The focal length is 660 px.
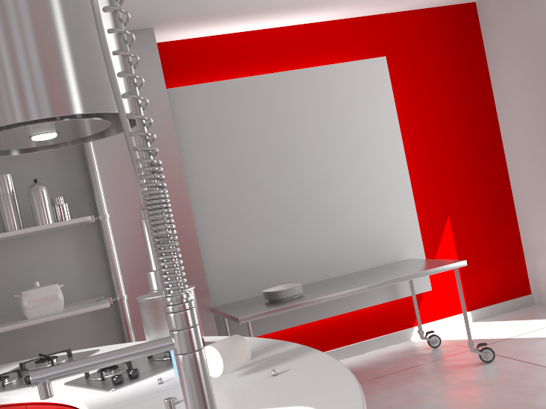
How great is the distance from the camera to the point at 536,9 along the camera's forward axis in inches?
199

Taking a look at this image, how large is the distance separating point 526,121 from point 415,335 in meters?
1.92

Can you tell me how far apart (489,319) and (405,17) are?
8.38ft

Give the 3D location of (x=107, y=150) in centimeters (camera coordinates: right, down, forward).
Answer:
(-108, -35, 430)

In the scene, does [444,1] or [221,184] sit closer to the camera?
[221,184]

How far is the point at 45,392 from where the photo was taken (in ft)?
2.67

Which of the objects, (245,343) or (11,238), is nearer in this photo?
(245,343)

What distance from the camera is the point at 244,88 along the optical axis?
4.68 meters

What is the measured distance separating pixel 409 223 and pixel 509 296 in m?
1.29

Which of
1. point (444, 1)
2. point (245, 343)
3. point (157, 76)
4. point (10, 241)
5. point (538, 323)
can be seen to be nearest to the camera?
point (245, 343)

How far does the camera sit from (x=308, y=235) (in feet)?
15.6

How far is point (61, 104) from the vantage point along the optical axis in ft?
6.14

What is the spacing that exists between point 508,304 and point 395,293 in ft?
4.06

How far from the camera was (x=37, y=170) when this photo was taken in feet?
13.8

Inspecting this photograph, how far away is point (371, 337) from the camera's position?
5.19 metres

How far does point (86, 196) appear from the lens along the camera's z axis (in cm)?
430

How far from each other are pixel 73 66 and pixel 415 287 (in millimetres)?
3659

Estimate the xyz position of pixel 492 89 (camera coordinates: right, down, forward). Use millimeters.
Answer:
(1844, -962, 5670)

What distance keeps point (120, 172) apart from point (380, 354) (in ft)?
7.78

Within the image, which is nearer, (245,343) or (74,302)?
(245,343)

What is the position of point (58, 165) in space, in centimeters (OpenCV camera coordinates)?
(-139, -26, 426)

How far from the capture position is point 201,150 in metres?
4.56

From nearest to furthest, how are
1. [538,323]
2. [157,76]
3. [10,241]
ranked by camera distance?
[10,241]
[157,76]
[538,323]
